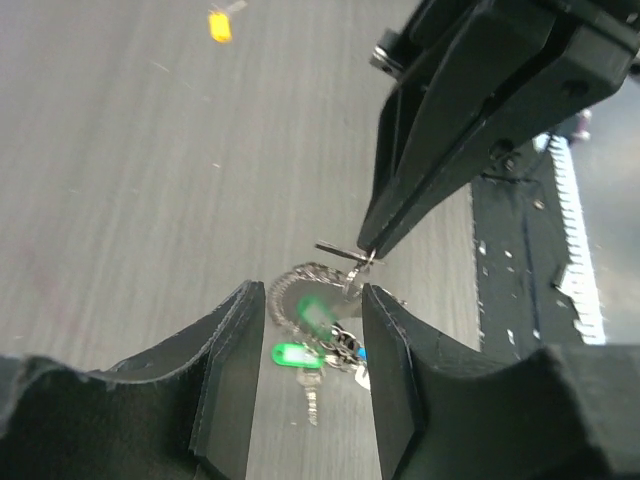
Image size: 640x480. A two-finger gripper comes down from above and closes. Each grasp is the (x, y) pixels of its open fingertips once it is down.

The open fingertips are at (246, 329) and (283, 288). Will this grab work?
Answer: No

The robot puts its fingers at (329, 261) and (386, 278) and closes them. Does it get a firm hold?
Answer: Yes

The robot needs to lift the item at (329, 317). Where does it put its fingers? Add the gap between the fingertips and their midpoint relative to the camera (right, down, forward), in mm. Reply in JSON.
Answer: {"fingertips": [[260, 239], [388, 293]], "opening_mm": 85, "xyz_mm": [2, 14, 239]}

